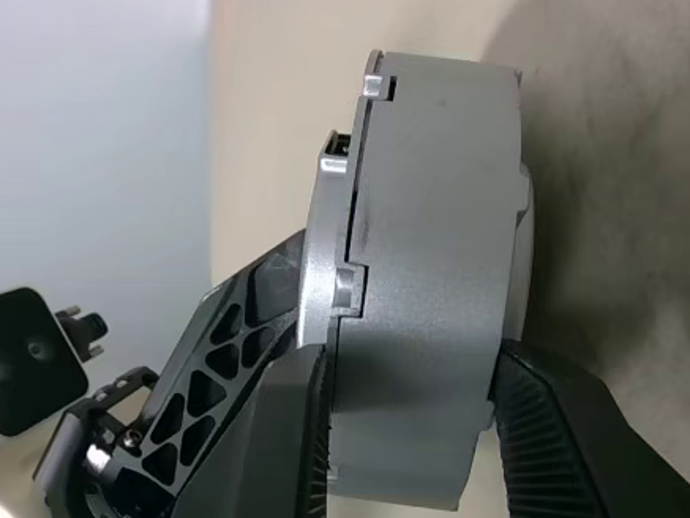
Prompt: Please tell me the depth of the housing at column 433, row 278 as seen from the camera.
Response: 91 mm.

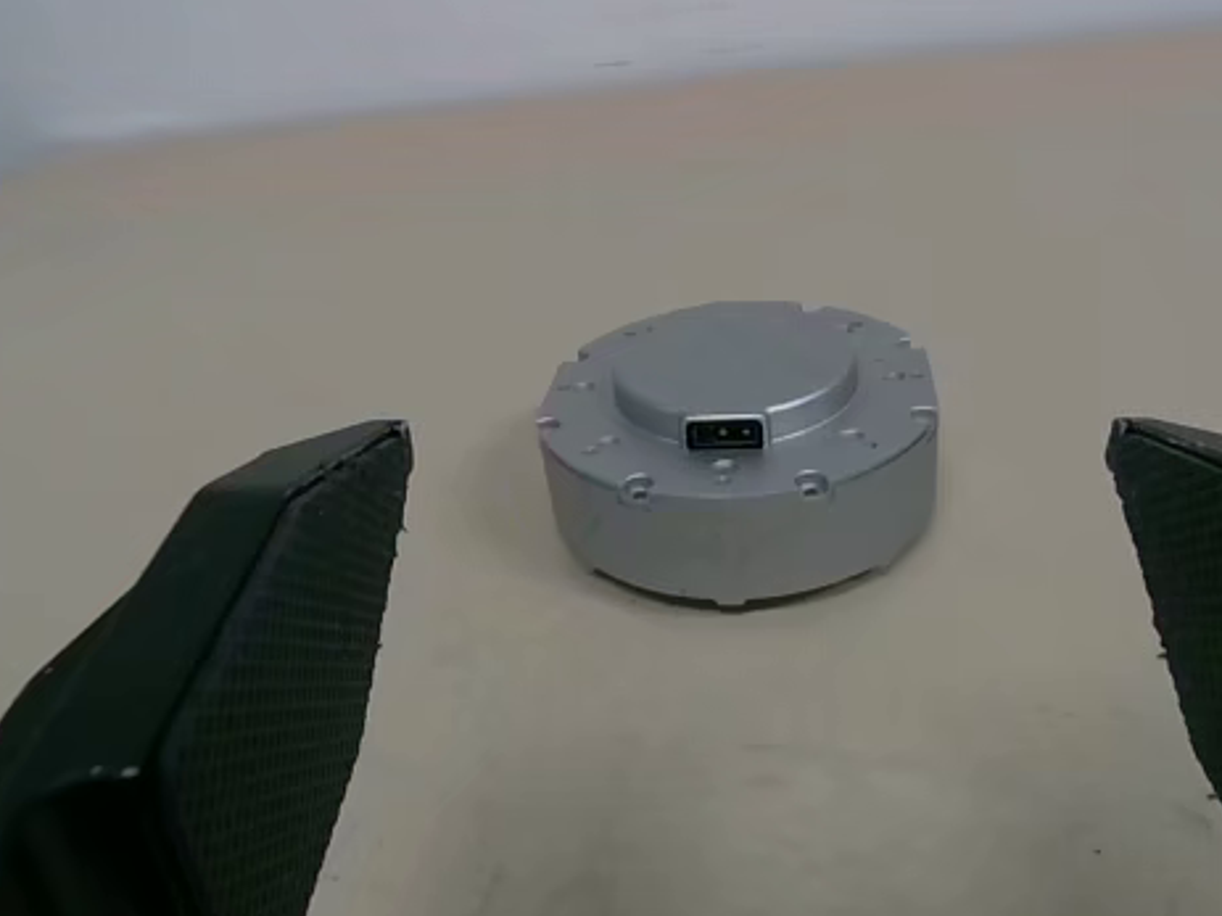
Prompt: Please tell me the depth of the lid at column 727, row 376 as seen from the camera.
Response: 220 mm.

